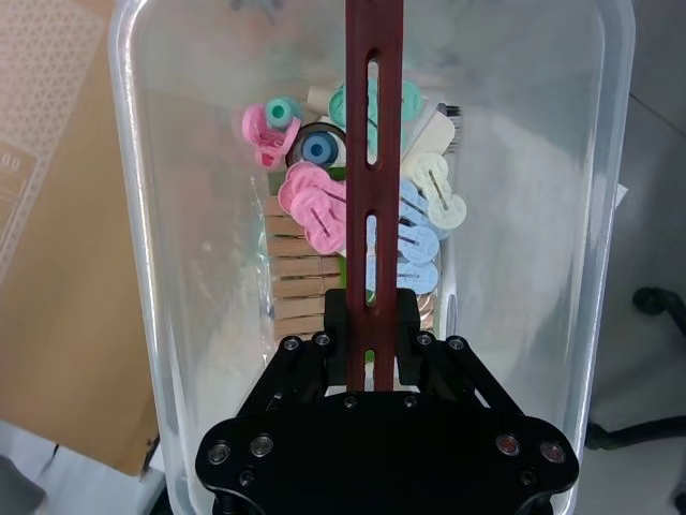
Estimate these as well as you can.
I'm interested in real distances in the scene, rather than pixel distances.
distance between point (311, 493) and point (85, 294)	18.2 inches
point (659, 332) observed depth	42.5 inches
point (311, 493) vs point (26, 380) farther	point (26, 380)
depth excess of point (34, 313) over point (297, 480)	14.4 inches
Euclidean point (26, 380)–point (297, 480)	20.7 inches
depth to point (85, 294)	18.3 inches
measured distance point (148, 394) to point (34, 313)	6.1 inches
